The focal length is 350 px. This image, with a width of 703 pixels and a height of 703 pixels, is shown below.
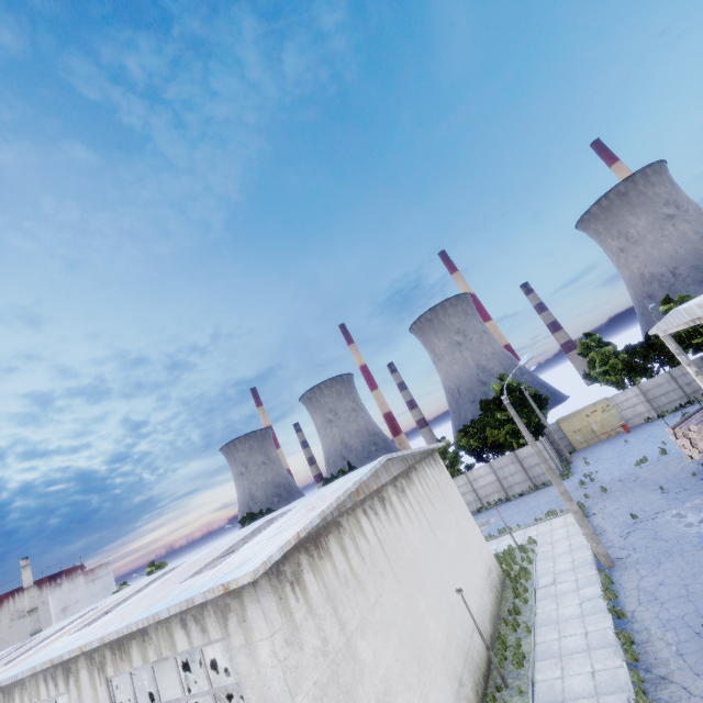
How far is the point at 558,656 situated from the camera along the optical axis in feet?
42.2

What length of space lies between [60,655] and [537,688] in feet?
50.9

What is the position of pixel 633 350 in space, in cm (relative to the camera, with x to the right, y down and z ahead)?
(3249, -6, 4053)

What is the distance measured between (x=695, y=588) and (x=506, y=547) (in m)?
12.6

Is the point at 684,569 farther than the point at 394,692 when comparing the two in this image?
Yes

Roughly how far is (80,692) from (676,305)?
185 ft

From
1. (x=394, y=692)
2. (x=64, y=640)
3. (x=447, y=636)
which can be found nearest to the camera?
(x=394, y=692)

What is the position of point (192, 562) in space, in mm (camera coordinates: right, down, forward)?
(-7112, 9475, 15750)

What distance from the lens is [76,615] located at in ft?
78.1

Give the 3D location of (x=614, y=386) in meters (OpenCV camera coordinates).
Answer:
(33.75, 4.44, 45.09)

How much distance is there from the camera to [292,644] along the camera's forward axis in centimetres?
803

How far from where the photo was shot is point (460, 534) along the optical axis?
1852cm

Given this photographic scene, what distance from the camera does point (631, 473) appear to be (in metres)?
25.9

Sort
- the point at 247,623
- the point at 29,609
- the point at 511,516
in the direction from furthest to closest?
the point at 29,609 → the point at 511,516 → the point at 247,623

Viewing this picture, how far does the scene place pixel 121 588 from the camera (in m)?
67.9

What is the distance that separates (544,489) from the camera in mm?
32438

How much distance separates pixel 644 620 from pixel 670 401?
33.2 meters

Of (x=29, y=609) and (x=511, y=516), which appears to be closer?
(x=511, y=516)

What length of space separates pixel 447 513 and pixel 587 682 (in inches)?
315

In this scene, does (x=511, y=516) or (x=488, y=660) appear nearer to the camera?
(x=488, y=660)

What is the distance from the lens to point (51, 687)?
11773 mm

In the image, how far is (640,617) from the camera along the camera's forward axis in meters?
12.7

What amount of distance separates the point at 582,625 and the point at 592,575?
3620 mm
